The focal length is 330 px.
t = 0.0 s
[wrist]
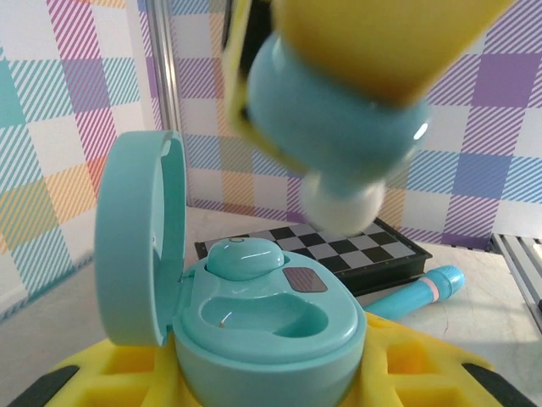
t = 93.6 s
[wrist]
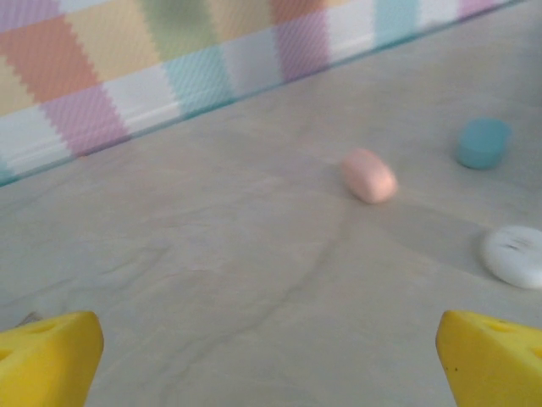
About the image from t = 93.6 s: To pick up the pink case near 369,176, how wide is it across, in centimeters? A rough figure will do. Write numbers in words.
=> six centimetres
